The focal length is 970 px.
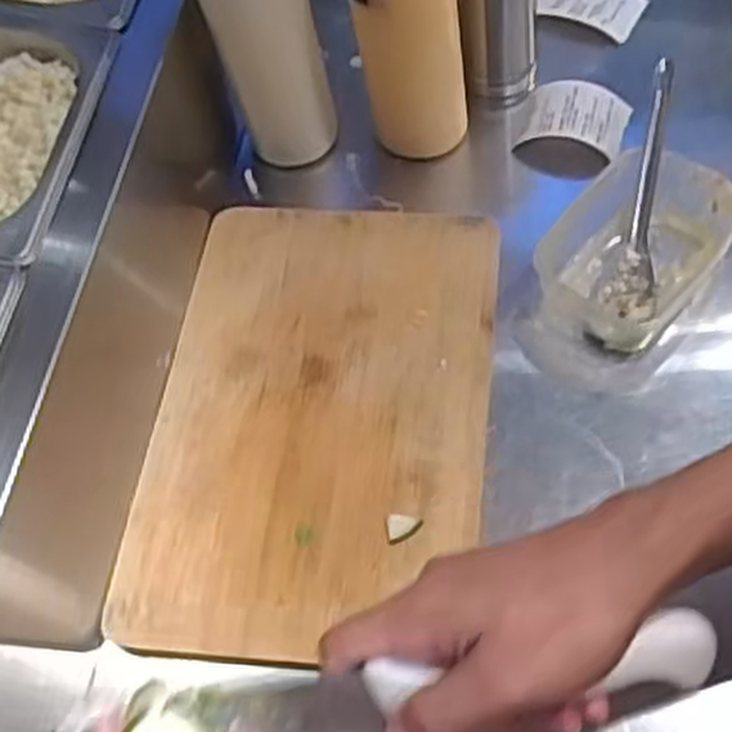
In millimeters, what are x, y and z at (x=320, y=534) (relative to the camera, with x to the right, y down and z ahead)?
(-24, 93, 553)

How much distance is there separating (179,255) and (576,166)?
0.291m

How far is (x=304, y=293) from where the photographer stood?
2.086 ft

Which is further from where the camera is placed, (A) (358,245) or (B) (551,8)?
(B) (551,8)

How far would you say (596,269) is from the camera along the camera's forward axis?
2.063 feet

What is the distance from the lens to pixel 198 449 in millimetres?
593

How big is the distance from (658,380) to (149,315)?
35.3cm

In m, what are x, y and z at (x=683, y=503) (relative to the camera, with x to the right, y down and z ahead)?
(0.120, 0.052, 0.363)

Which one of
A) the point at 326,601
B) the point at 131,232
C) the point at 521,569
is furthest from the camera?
the point at 131,232

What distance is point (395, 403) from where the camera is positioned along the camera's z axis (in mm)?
589

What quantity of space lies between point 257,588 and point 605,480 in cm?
20.5

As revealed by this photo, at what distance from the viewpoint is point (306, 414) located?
0.598m

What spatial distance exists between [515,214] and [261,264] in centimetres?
24.3

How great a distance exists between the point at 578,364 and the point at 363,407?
137mm

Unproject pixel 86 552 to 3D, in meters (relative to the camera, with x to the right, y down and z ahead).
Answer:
(-0.184, 0.122, 0.668)

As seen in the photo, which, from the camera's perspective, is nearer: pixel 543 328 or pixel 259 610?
pixel 259 610

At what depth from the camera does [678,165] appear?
0.618 metres

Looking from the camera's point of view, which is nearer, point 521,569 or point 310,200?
point 521,569

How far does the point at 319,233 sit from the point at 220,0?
163 millimetres

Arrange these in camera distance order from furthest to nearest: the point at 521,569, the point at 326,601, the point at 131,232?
the point at 131,232 → the point at 326,601 → the point at 521,569

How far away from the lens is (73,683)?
26.20 inches

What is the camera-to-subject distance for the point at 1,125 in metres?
0.579

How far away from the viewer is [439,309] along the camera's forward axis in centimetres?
61.5
